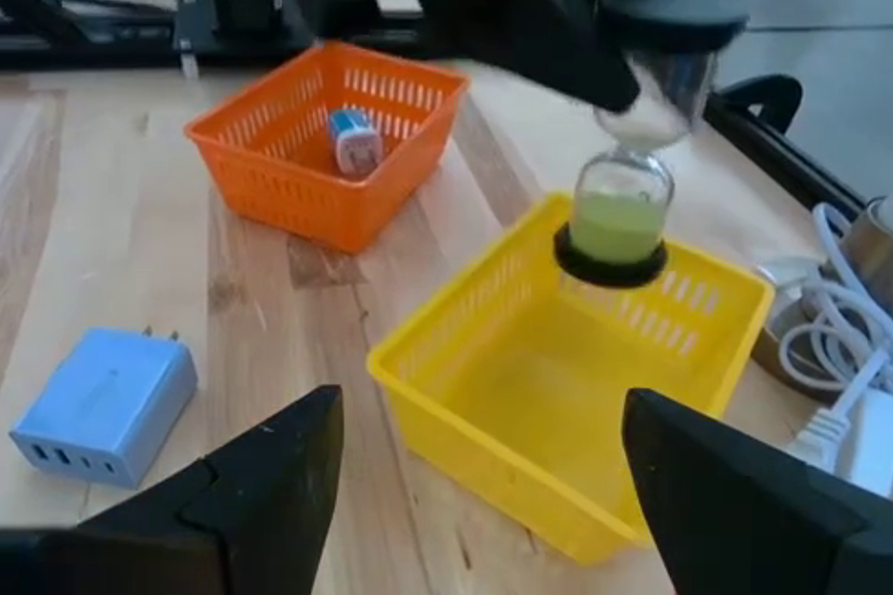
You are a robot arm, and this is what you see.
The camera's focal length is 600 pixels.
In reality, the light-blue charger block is fifty-one millimetres wide.
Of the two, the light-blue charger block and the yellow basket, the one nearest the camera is the light-blue charger block.
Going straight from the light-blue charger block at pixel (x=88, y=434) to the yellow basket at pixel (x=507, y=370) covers one hundred seventy-eight millimetres.
